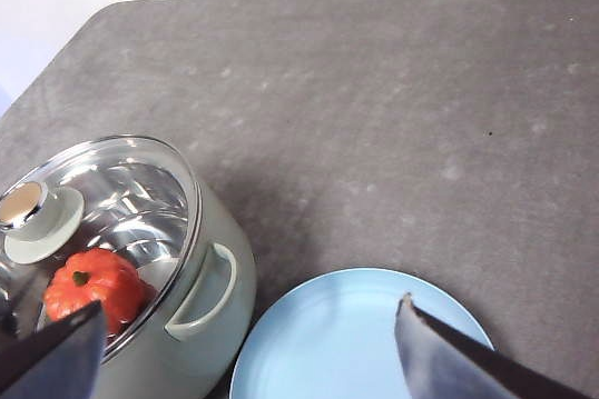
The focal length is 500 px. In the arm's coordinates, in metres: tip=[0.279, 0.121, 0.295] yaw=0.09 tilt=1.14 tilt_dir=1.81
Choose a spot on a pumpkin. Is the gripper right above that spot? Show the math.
Pumpkin: at (95, 285)
Going straight down, the gripper lands: below the picture
Error right in the picture ≈ -0.192 m
Error up in the picture ≈ 0.166 m
Picture right, in the arm's axes = (cos(yaw), sin(yaw)) = (cos(0.09), sin(0.09)) = (0.996, 0.090)
Picture up, in the arm's axes = (-sin(yaw), cos(yaw)) = (-0.090, 0.996)
Move = error right * picture right + error up * picture up = -0.192 * (0.996, 0.090) + 0.166 * (-0.090, 0.996) = (-0.206, 0.148) m
Target = tip + move = (0.279, 0.121) + (-0.206, 0.148) = (0.073, 0.269) m
Distance to move = sqrt((-0.206)^2 + 0.148^2) = 0.254 m
Lined up (within 0.02 m)? 0.254 >= 0.02, so no
